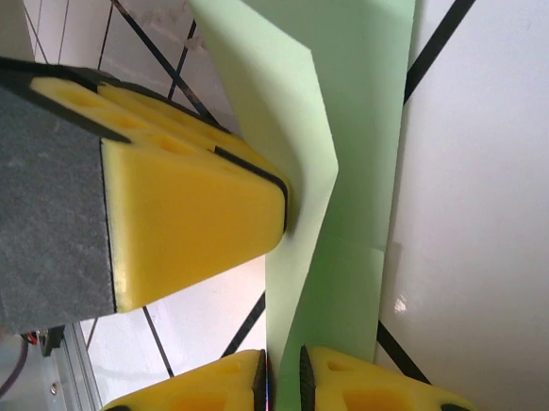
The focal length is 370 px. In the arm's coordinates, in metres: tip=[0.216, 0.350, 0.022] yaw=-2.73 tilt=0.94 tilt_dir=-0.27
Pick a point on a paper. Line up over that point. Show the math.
Paper: at (262, 42)
Going straight down, the gripper lands at: (285, 367)
Error right in the picture: about 0.011 m, after correcting for the viewing angle (in raw pixels, the point is left of the landing spot)
Error up in the picture: about 0.075 m
Picture right, in the arm's axes = (cos(yaw), sin(yaw)) = (cos(-2.73), sin(-2.73)) = (-0.916, -0.400)
Picture up, in the arm's axes = (-sin(yaw), cos(yaw)) = (0.400, -0.916)
Move = error right * picture right + error up * picture up = 0.011 * (-0.916, -0.400) + 0.075 * (0.400, -0.916) = (0.020, -0.073) m
New position = tip + move = (0.216, 0.350) + (0.020, -0.073) = (0.236, 0.277) m
Length of the move = sqrt(0.020^2 + (-0.073)^2) = 0.076 m
Lined up already (within 0.02 m)? 0.076 >= 0.02, so no
